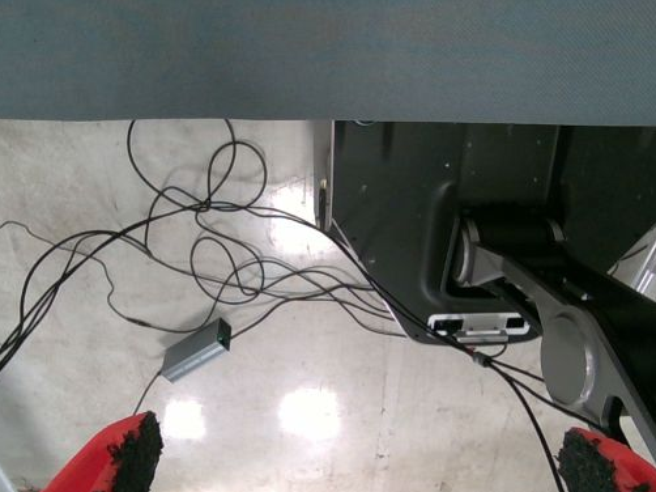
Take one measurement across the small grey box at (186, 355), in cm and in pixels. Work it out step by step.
Real span: about 23.1 cm
Edges: (160, 371), (231, 329)
Apparent span = sqrt((231 - 160)^2 + (371 - 329)^2) = 82 px
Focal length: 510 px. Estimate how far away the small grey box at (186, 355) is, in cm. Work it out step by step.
Distance from the camera = focal length * real span / apparent span = 510 * 23.1 / 82 = 143.7 cm
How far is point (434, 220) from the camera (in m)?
0.906
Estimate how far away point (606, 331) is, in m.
0.505
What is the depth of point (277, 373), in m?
1.602
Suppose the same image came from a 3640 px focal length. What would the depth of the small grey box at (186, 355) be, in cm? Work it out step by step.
Distance from the camera = focal length * real span / apparent span = 3640 * 23.1 / 82 = 1025.4 cm
